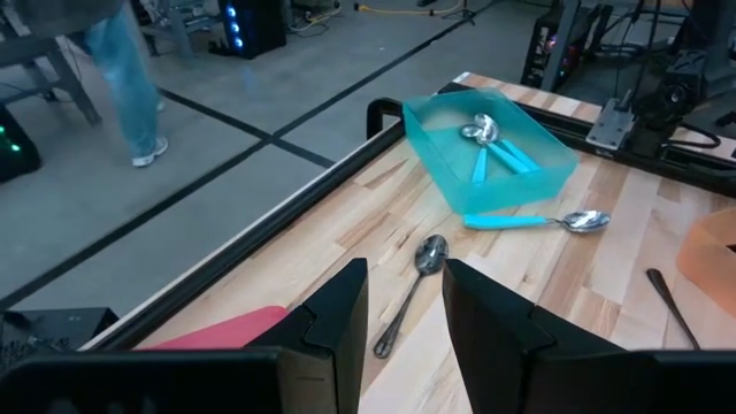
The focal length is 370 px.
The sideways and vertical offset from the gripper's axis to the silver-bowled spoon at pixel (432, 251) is 6.4 centimetres right and 14.9 centimetres down.
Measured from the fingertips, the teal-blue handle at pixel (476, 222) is 41.6 centimetres away.
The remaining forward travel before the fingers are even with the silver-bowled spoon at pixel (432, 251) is 31.9 centimetres.
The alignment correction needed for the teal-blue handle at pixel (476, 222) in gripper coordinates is 13.0 centimetres right and 13.2 centimetres down.
